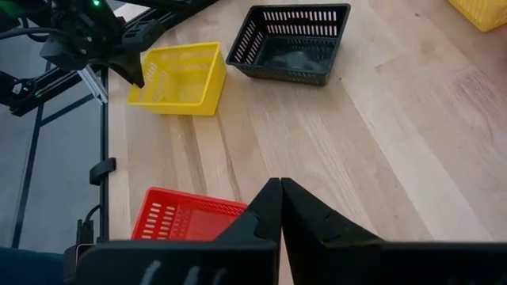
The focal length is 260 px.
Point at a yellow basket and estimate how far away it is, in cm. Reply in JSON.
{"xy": [184, 68], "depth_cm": 45.2}
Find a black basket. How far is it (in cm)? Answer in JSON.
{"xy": [283, 50], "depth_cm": 41.3}
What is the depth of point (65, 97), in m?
2.191
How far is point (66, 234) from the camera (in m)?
1.591
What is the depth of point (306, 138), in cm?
34.5
